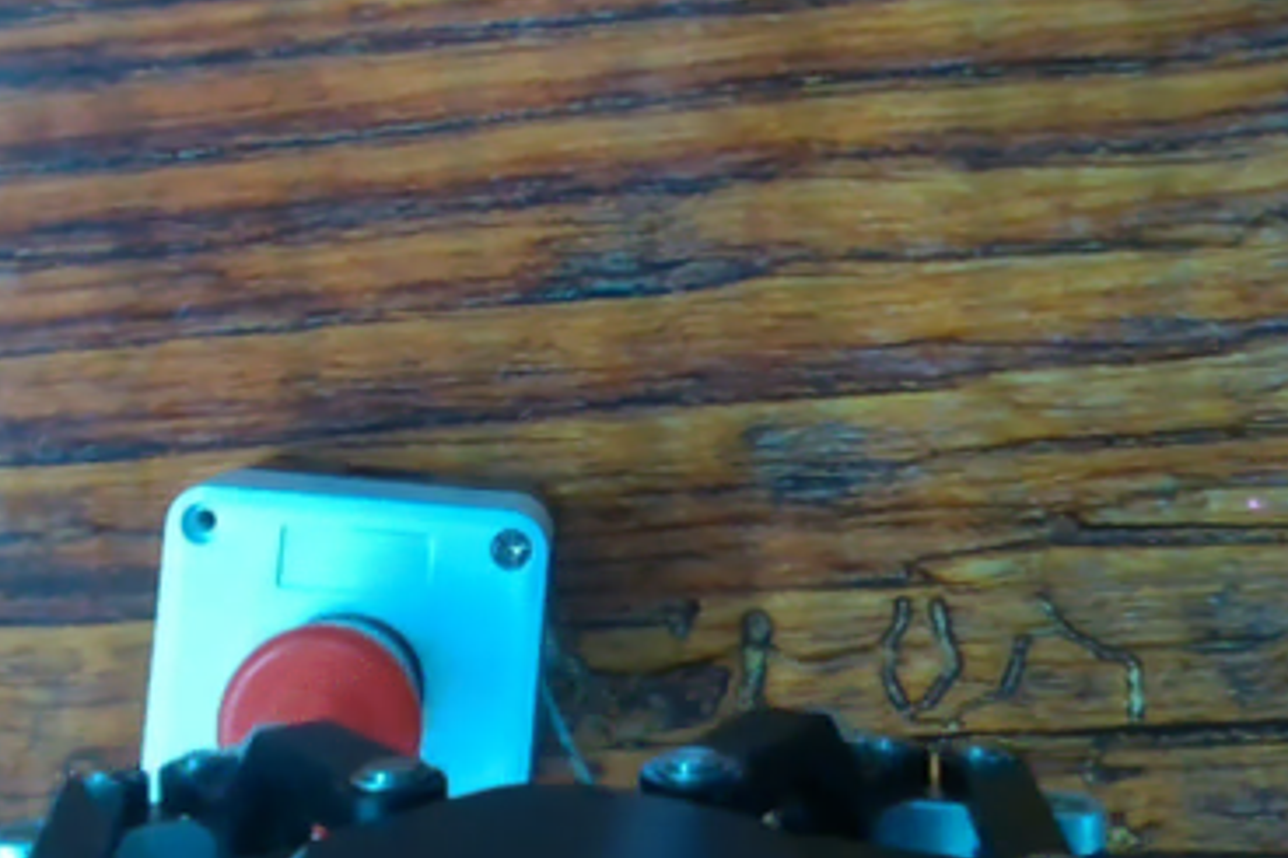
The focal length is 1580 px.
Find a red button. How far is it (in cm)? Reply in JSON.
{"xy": [316, 688], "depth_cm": 25.8}
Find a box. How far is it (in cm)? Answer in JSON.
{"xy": [358, 579], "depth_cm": 28.9}
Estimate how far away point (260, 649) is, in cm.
26.3
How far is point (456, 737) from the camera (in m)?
0.29
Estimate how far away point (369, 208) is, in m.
0.36
